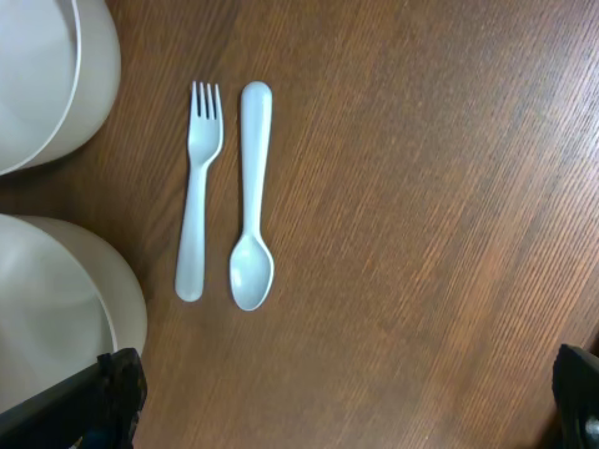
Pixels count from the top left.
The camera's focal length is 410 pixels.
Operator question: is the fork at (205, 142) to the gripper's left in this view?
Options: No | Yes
Yes
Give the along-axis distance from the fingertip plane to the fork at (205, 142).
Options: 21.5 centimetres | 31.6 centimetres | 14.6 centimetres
21.5 centimetres
